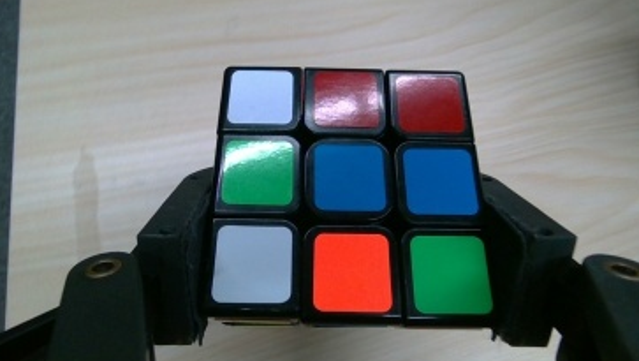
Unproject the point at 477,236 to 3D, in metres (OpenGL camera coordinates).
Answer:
(0.031, -0.011, -0.077)

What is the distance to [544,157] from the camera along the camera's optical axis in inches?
8.05

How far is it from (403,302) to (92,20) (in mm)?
225

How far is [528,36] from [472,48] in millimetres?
41

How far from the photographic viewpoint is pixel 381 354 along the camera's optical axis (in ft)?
0.507

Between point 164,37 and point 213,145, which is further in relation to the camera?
point 164,37

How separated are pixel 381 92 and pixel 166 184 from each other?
0.123 m

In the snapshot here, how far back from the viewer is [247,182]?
0.078 meters

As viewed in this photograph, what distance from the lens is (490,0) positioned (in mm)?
250

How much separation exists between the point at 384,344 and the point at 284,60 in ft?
0.492

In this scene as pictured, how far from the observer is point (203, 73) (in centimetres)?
20.0

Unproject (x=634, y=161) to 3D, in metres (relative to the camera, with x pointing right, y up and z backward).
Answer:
(0.169, 0.010, -0.211)

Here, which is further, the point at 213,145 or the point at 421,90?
the point at 213,145

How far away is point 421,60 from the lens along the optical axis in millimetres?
221

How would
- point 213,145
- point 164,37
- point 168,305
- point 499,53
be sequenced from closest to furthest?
point 168,305
point 213,145
point 164,37
point 499,53

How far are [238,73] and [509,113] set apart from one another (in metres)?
0.177

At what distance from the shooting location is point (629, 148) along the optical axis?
0.701 feet

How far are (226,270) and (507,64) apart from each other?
22.0 centimetres

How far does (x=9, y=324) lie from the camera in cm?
14.3

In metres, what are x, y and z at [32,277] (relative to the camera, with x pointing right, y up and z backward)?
(-0.117, -0.039, -0.150)

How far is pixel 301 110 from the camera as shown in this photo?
0.085 m

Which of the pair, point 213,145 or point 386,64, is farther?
point 386,64

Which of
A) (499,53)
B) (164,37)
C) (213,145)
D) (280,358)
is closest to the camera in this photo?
(280,358)
